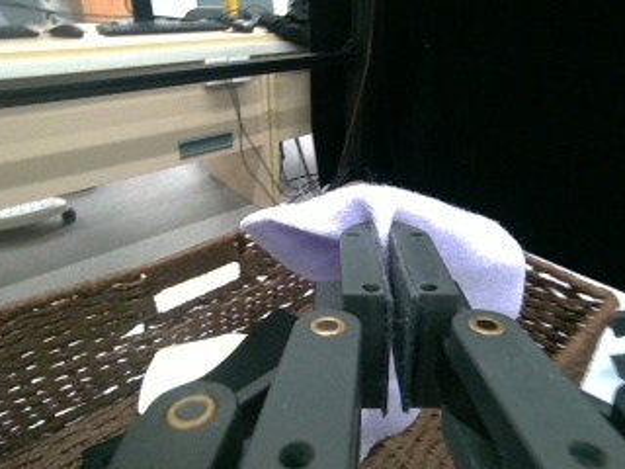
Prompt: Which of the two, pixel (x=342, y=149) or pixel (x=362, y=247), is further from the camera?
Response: Pixel (x=342, y=149) is deeper.

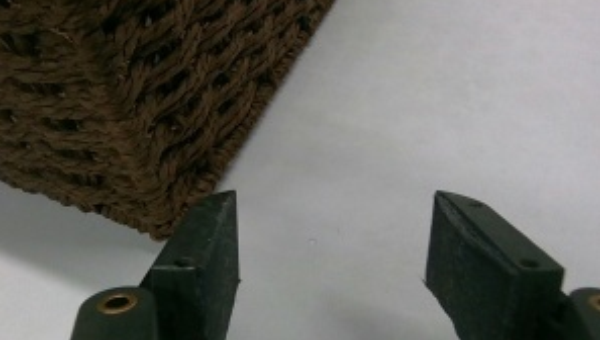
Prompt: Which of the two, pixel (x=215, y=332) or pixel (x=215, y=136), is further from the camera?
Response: Pixel (x=215, y=136) is deeper.

